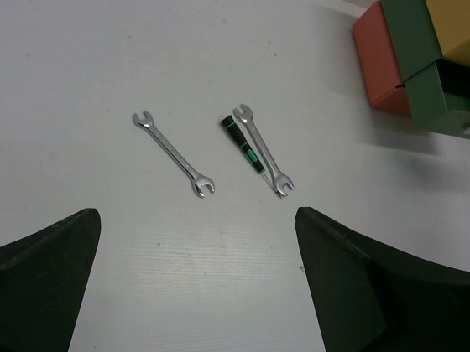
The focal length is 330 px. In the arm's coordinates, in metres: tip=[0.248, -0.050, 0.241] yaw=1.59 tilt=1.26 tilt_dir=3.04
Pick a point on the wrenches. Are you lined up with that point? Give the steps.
Wrenches: pixel (174, 153)
Where the gripper would land if lowered vertically: (128, 264)
Error right in the picture ≈ 0.045 m
Error up in the picture ≈ 0.136 m
Picture right, in the arm's axes = (cos(yaw), sin(yaw)) = (cos(1.59), sin(1.59)) = (-0.019, 1.000)
Picture up, in the arm's axes = (-sin(yaw), cos(yaw)) = (-1.000, -0.019)
Move = error right · picture right + error up · picture up = 0.045 · (-0.019, 1.000) + 0.136 · (-1.000, -0.019) = (-0.137, 0.042) m
Goal = tip + move = (0.248, -0.050) + (-0.137, 0.042) = (0.111, -0.008) m
Distance to move = √((-0.137)² + 0.042²) = 0.143 m
Lined up (within 0.02 m)? 0.143 ≥ 0.02, so no
